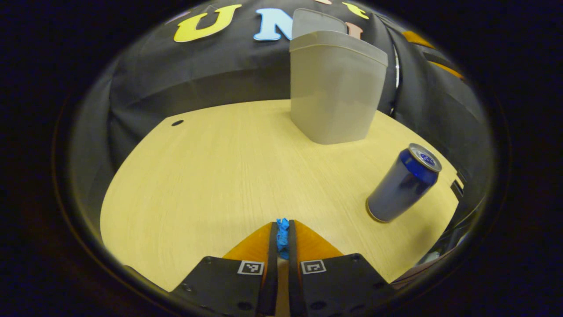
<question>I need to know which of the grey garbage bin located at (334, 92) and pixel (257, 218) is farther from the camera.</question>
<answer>The more distant is the grey garbage bin located at (334, 92).</answer>
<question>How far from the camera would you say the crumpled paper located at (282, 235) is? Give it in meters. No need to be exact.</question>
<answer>Looks like 0.12 meters.</answer>
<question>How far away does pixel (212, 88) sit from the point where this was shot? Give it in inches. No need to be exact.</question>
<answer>Depth: 23 inches.</answer>
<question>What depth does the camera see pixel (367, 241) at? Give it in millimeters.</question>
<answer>Roughly 137 millimeters.</answer>
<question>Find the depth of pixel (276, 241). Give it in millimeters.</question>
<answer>105 millimeters, roughly.</answer>
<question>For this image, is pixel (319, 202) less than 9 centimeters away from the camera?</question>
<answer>No</answer>
